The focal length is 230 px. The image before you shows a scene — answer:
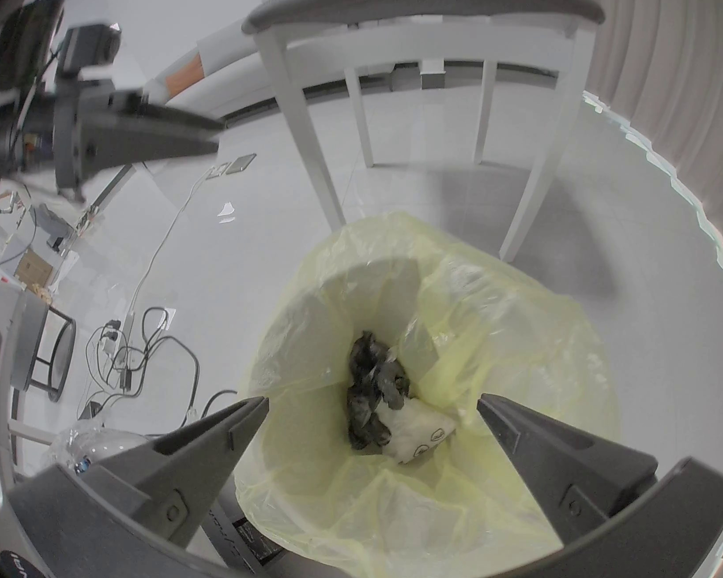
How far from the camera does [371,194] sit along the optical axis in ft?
1.961

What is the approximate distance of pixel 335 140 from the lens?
81.8 cm

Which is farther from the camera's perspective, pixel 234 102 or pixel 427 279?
pixel 234 102

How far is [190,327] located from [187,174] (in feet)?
3.680

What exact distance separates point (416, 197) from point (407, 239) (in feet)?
1.429

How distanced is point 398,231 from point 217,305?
0.513 m

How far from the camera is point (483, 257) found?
0.544 ft

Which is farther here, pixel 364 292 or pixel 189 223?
pixel 189 223

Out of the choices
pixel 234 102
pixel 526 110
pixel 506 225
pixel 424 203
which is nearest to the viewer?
pixel 506 225

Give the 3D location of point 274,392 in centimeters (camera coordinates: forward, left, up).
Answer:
(15.7, 6.5, -7.7)

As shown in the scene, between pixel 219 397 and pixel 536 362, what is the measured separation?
20.68 inches

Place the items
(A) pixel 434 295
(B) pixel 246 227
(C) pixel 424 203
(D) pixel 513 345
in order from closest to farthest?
(D) pixel 513 345, (A) pixel 434 295, (C) pixel 424 203, (B) pixel 246 227

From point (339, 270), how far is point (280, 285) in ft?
1.184

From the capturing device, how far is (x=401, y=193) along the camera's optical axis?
0.577 m

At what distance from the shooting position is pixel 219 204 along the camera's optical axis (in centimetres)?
76.6

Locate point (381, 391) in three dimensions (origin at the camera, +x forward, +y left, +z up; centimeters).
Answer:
(21.3, -1.9, -10.0)

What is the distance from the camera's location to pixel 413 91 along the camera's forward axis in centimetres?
100.2

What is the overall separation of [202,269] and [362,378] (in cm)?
62.2

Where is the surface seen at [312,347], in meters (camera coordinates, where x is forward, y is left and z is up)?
(0.183, 0.040, -0.048)

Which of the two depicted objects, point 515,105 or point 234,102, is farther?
point 234,102

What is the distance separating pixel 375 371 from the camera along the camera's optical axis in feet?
0.722

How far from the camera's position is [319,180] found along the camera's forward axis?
32.2 cm

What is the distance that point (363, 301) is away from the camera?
0.199 metres
